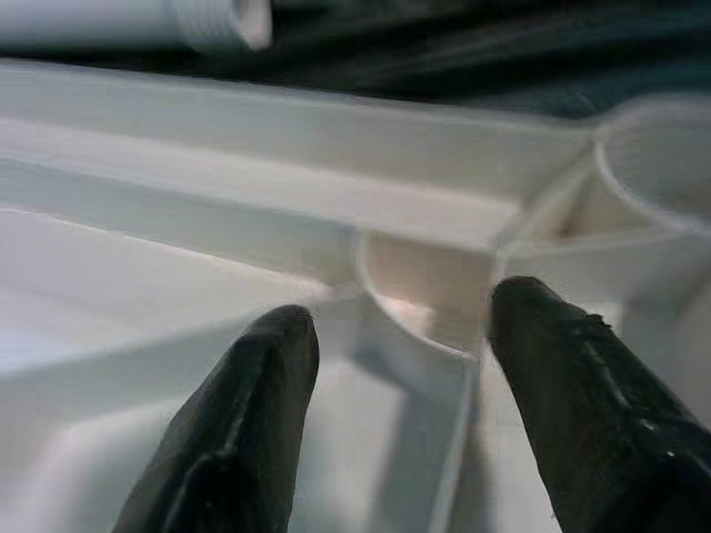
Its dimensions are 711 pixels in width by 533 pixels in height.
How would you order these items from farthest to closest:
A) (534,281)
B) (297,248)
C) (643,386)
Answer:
1. (297,248)
2. (534,281)
3. (643,386)

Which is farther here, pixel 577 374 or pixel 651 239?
pixel 651 239

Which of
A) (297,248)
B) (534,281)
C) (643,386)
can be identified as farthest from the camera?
(297,248)

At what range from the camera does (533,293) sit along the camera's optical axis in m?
0.092

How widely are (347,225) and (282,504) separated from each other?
0.275 feet

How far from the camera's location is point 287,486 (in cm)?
7.9

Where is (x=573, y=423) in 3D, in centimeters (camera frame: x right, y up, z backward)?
(3.1, -2.3, -6.6)

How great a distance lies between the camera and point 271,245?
149 millimetres

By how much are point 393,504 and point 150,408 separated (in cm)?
7.3

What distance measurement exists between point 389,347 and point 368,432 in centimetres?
2.3

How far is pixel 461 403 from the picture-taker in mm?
100

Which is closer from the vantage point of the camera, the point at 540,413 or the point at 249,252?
the point at 540,413

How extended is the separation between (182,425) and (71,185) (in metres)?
0.151

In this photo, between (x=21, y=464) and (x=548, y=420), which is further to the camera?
(x=21, y=464)

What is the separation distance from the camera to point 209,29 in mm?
233

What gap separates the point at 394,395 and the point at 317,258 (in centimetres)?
4.9

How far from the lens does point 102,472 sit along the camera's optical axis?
0.118 metres

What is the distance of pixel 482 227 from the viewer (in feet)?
0.446

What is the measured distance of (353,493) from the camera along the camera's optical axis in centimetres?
10.6

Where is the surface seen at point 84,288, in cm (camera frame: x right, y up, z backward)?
(-9.6, -0.6, -15.4)

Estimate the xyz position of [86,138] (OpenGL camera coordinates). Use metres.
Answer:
(-0.115, 0.055, -0.185)

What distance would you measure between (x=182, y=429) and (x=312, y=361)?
53 millimetres

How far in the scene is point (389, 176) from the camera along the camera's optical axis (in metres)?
0.151
